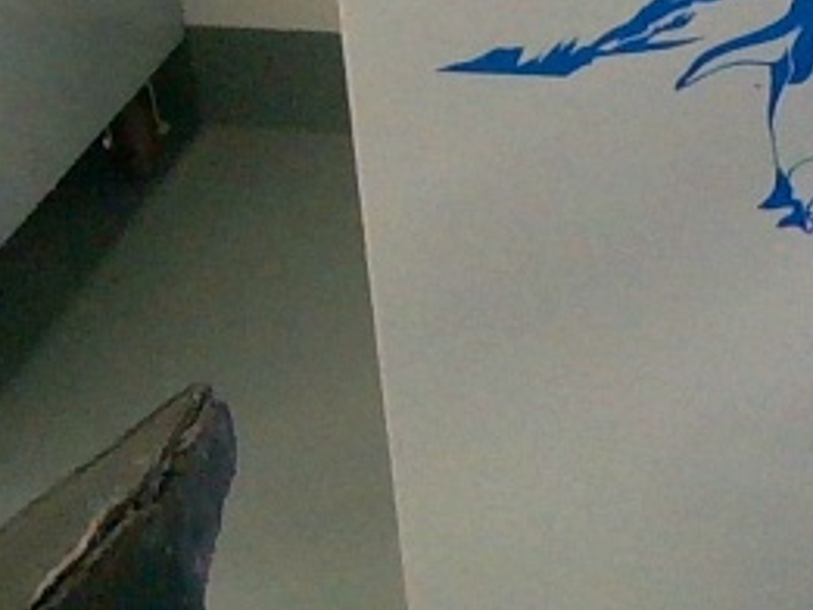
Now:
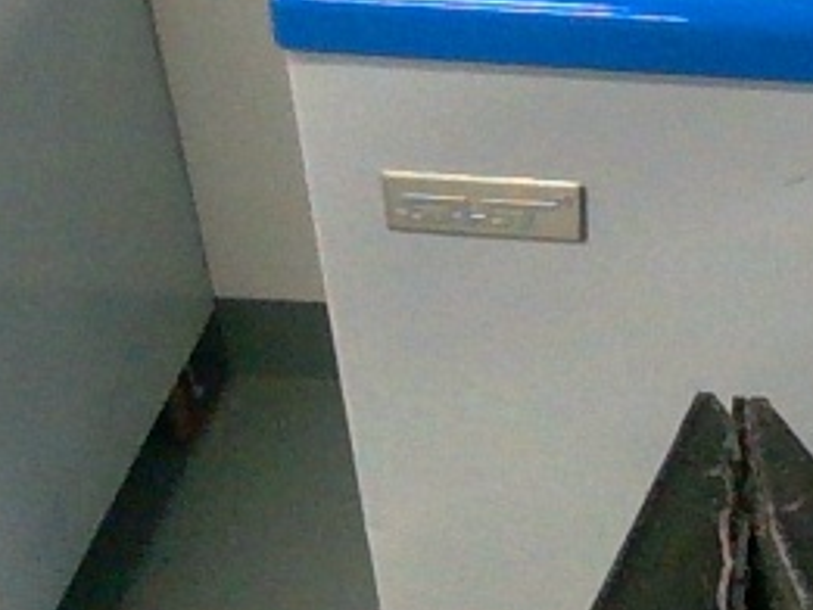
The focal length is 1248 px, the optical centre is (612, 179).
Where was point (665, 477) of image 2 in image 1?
on the gripper
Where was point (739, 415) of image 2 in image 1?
on the gripper
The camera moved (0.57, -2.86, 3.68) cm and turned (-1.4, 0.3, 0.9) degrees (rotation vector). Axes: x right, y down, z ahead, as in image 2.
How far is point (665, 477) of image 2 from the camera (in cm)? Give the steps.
In image 1: it moves with the camera, so can't triangulate
Depth by eye ≈ 8.7 cm
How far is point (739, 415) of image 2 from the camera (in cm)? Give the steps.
In image 1: it moves with the camera, so can't triangulate
Depth by eye ≈ 9.3 cm
